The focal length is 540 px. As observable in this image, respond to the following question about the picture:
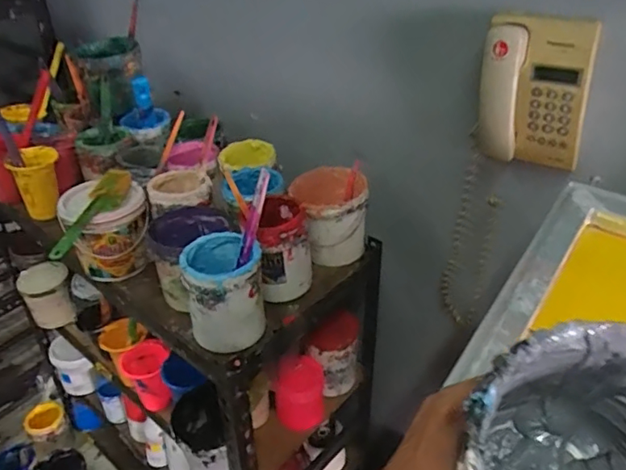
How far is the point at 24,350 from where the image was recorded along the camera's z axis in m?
1.776

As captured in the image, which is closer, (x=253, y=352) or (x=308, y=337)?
(x=253, y=352)

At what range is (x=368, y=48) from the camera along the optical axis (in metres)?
1.110

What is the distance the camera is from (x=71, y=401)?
4.815 ft

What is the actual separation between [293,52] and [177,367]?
0.681 meters

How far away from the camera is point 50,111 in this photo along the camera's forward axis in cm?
117.9

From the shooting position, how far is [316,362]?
3.181 ft

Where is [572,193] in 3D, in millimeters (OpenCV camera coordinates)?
(273, -44, 566)

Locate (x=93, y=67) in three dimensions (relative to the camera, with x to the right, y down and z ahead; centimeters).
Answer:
(-43.3, -33.1, 106.8)

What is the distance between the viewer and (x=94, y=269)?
0.868 m

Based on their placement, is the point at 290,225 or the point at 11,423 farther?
the point at 11,423

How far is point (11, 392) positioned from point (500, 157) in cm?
158.0

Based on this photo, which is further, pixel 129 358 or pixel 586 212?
pixel 129 358

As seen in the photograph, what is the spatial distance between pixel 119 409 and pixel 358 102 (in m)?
0.893

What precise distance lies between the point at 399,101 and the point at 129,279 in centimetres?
69.1

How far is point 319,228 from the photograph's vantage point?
834mm

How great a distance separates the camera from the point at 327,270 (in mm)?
876

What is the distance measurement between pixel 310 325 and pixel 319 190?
23.2 centimetres

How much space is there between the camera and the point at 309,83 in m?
1.195

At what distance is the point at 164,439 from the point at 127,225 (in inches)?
22.28

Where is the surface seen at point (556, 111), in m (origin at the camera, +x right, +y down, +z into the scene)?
(0.302, -0.154, 0.666)

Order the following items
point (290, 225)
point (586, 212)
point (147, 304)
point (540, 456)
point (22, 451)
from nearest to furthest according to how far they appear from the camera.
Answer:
point (540, 456) < point (586, 212) < point (290, 225) < point (147, 304) < point (22, 451)

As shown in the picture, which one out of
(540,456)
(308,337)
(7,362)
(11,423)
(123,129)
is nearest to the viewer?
(540,456)
